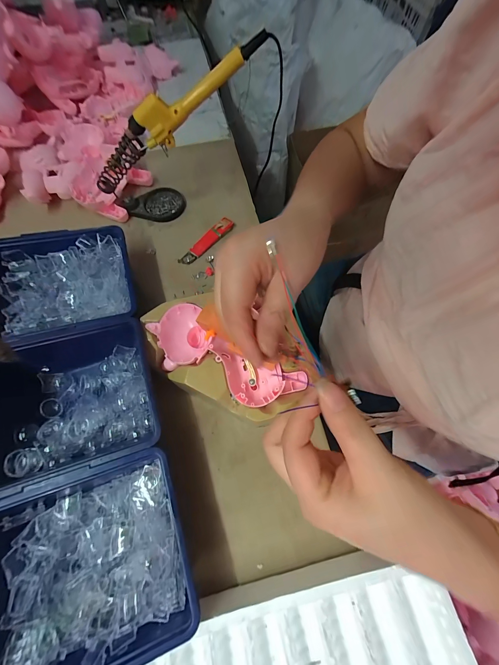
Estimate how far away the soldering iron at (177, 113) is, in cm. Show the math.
Edges: (237, 46), (106, 194)
Physical size parallel to the image plane ≈ 24.5 cm
Size in the image = sqrt((237 - 106)^2 + (194 - 46)^2) = 198 px
Focal length ≈ 250 px
Depth = focal length * physical size / size in the image = 250 * 24.5 / 198 = 30.9 cm
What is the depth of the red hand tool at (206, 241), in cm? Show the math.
Edges: (181, 263), (231, 220)
Physical size parallel to the image plane ≈ 10.2 cm
Size in the image = sqrt((231 - 181)^2 + (263 - 220)^2) = 66 px
Depth = focal length * physical size / size in the image = 250 * 10.2 / 66 = 38.6 cm
